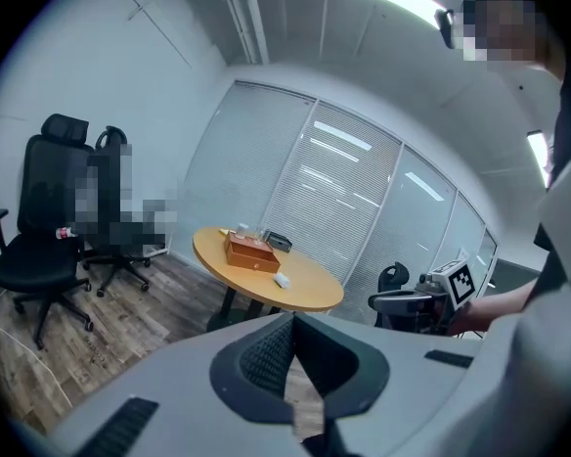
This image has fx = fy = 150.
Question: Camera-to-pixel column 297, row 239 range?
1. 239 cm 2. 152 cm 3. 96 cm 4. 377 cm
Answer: 2

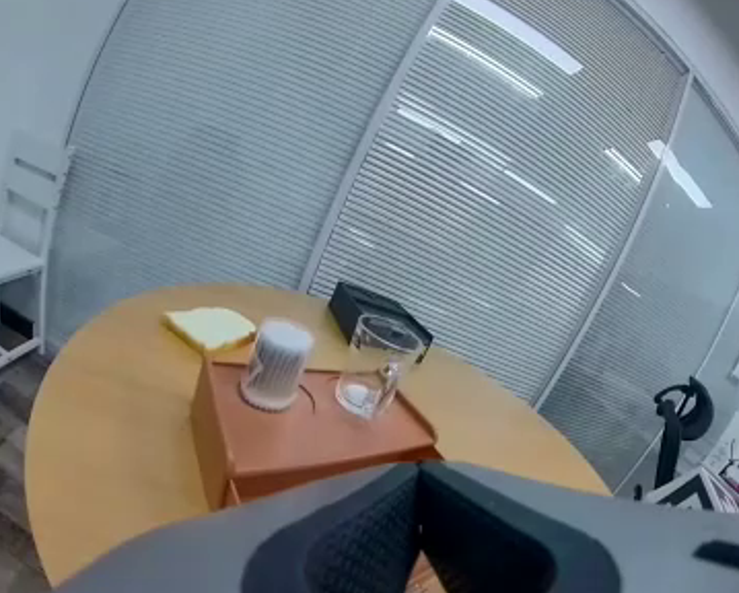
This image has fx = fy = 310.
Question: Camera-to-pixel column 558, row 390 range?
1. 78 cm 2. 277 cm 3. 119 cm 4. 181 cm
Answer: 3

